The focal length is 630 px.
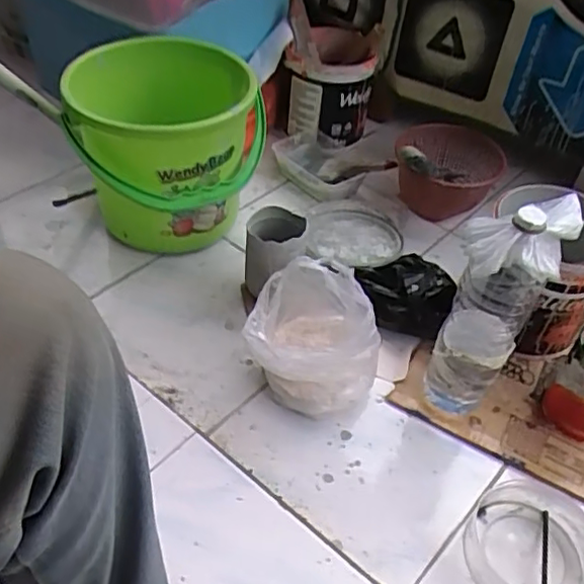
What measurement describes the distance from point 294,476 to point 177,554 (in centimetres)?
16.3

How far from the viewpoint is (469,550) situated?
0.709 m

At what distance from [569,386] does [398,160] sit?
0.555 m

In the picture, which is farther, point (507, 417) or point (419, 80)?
point (419, 80)

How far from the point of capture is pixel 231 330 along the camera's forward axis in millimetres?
945

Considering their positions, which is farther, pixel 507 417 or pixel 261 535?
pixel 507 417

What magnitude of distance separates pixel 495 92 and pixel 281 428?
0.993 metres

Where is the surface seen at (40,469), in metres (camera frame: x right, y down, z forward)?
(-0.127, 0.090, 0.318)

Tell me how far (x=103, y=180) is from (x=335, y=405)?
494 millimetres

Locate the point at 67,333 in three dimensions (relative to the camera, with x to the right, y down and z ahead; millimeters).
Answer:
(-118, 22, 329)

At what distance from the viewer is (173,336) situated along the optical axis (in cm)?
93.0

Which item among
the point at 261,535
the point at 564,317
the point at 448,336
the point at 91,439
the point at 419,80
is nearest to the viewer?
the point at 91,439

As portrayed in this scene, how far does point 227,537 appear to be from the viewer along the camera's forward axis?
0.683 m

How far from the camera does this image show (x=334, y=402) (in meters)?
0.815

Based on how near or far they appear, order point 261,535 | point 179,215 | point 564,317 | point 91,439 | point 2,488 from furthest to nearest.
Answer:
point 179,215
point 564,317
point 261,535
point 91,439
point 2,488

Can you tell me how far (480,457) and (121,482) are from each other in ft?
1.788

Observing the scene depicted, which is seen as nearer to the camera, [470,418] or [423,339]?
[470,418]

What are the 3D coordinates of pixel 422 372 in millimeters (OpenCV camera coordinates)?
(186, 115, 890)

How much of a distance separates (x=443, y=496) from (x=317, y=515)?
16.1 cm

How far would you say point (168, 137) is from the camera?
2.941 feet

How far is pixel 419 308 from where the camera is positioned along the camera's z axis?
91.5cm

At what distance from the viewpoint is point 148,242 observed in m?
1.053

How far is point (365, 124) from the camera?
1604 mm
